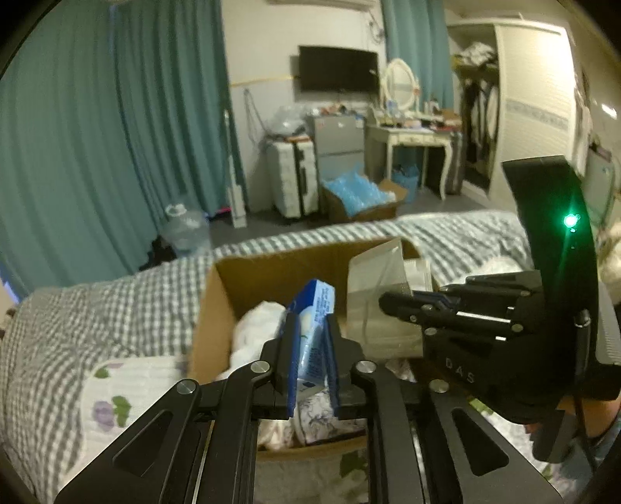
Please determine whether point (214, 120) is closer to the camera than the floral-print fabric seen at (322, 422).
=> No.
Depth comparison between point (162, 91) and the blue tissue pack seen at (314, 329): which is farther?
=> Point (162, 91).
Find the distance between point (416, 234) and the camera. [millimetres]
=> About 445mm.
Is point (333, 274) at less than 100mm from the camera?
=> No.
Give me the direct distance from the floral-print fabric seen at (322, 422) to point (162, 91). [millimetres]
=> About 2196mm.
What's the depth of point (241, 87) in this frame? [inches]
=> About 57.8in.
